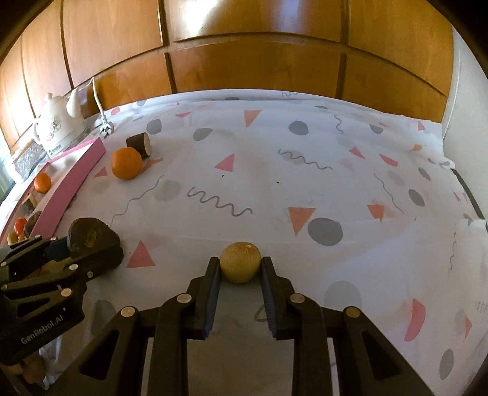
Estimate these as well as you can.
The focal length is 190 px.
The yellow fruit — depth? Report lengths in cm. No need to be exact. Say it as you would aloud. eleven centimetres
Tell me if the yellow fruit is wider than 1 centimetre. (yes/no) yes
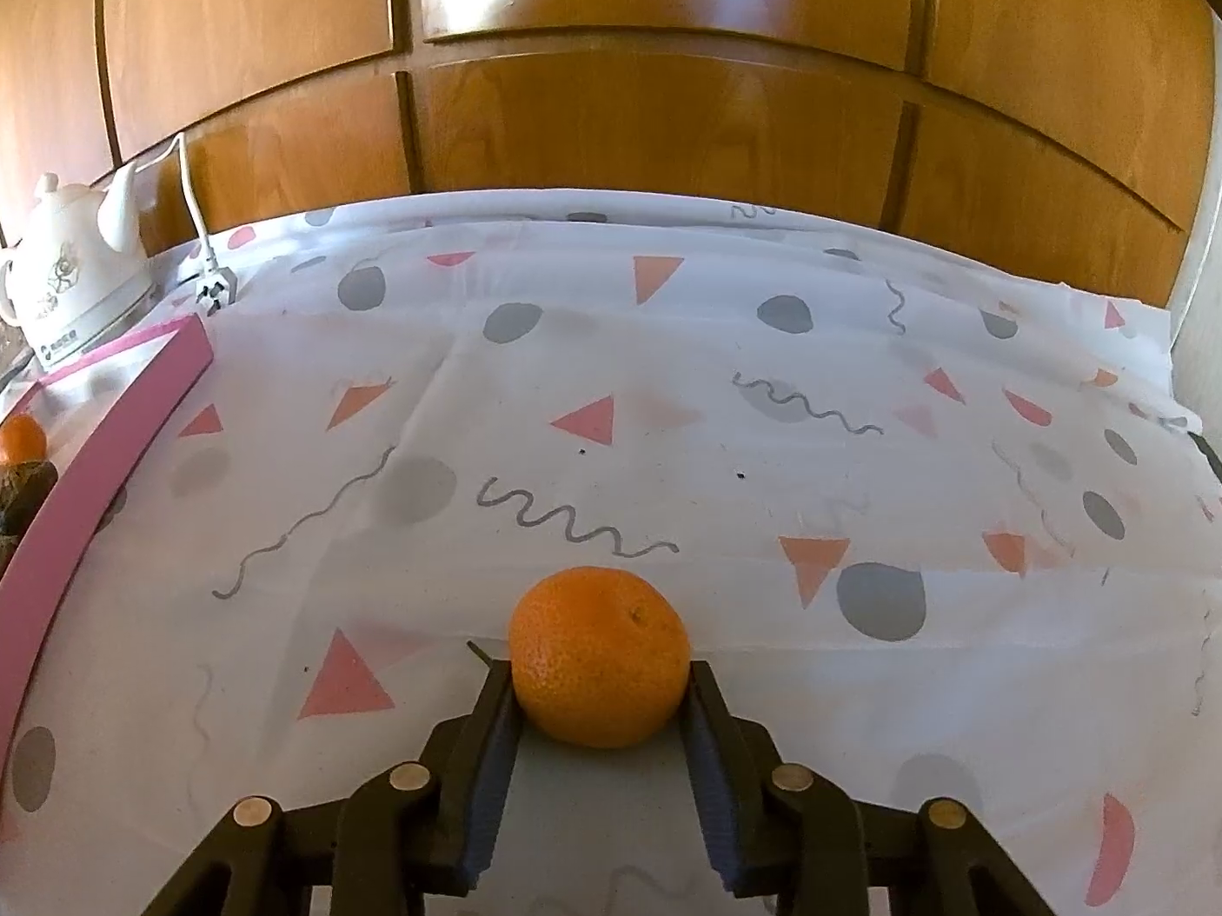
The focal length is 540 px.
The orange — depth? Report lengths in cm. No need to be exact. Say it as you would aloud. ten centimetres
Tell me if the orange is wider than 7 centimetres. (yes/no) no
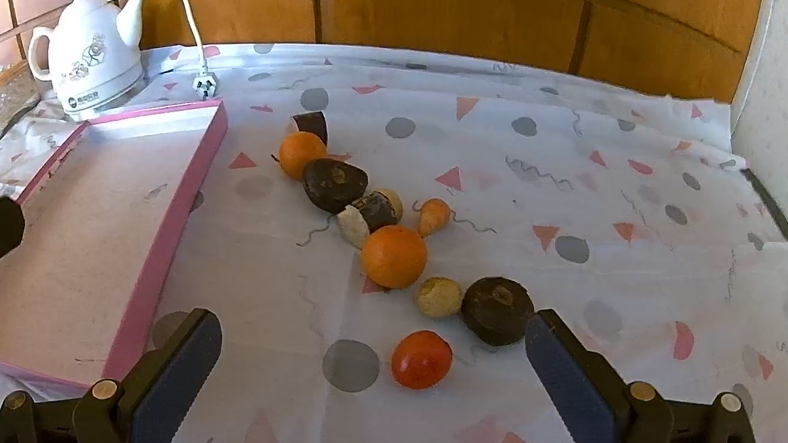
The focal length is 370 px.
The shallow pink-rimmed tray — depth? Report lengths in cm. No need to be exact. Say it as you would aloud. twenty-eight centimetres
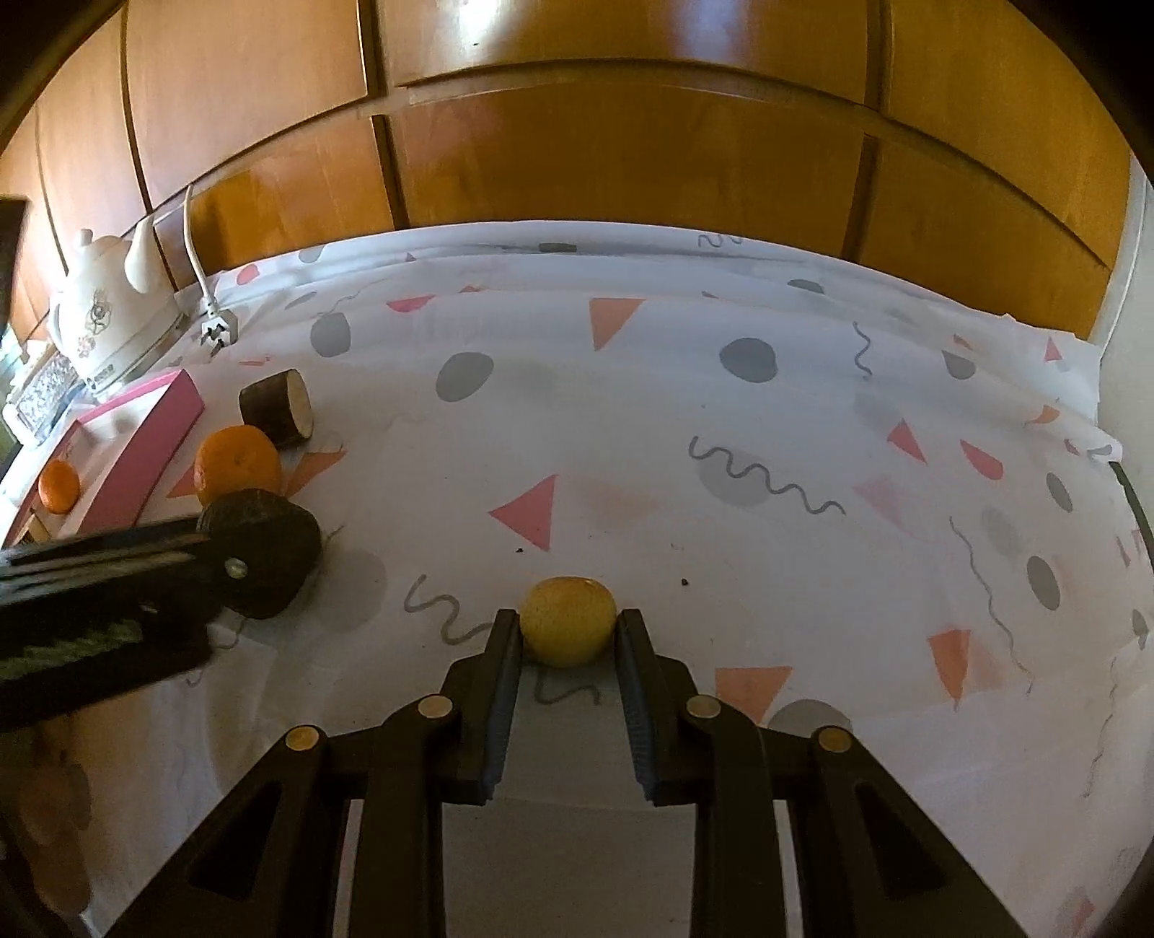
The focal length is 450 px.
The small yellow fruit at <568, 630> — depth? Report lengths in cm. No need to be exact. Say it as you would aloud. eleven centimetres
